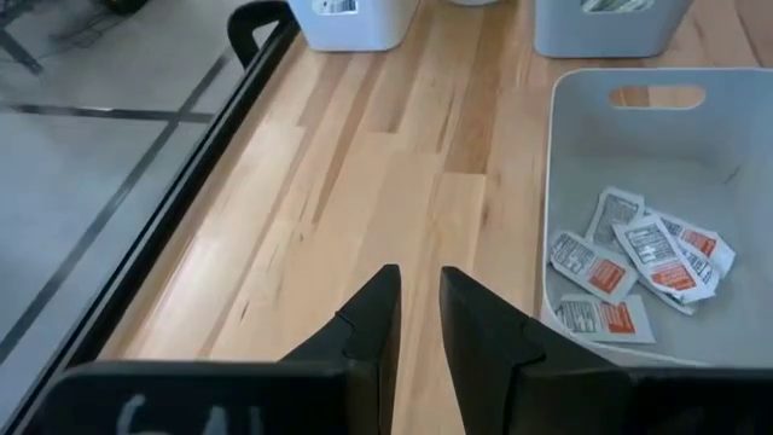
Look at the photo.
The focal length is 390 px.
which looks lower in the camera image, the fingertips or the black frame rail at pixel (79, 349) the black frame rail at pixel (79, 349)
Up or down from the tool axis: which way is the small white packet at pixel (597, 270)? down
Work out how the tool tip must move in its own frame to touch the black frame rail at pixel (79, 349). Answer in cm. 24.6 to the left, then 13.6 down, then 14.5 forward
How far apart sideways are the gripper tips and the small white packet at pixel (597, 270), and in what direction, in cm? 13.1 to the right
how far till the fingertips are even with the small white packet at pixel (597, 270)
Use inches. 5.5
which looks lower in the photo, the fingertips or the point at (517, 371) the point at (517, 371)
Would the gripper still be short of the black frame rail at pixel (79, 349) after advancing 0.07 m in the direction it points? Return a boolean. true
